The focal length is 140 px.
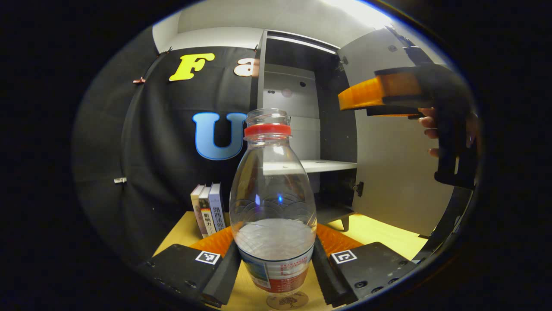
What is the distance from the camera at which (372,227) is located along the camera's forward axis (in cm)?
44.2

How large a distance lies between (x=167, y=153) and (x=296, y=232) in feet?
2.693

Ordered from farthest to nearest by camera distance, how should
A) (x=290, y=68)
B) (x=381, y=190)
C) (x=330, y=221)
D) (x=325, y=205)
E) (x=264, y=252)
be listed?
(x=290, y=68)
(x=325, y=205)
(x=330, y=221)
(x=381, y=190)
(x=264, y=252)

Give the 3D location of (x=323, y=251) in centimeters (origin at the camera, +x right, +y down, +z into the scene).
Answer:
(3.5, 7.7, 7.3)

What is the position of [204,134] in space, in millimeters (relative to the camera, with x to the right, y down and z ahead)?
(-389, -146, 688)

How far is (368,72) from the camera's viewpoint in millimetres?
306

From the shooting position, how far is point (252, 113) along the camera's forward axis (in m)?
0.095

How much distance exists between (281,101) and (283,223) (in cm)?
67.6

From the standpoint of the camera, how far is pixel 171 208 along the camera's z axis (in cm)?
61.7

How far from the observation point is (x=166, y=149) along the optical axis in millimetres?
606

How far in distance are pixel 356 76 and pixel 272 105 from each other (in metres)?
0.418

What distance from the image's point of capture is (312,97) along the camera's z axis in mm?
682

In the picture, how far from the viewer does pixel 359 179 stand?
422 millimetres

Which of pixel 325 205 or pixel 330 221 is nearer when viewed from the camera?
pixel 330 221

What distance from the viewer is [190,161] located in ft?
2.174

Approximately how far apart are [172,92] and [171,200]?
747mm

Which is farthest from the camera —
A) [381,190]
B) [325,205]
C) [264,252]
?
[325,205]

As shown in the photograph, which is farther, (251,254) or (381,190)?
(381,190)

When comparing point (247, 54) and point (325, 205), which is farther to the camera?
point (247, 54)

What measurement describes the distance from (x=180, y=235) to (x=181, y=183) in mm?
348

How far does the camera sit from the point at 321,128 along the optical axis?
0.680 m

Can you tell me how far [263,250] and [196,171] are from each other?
2.439 feet

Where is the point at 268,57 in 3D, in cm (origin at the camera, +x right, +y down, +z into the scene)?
(-3.4, -58.8, 54.0)
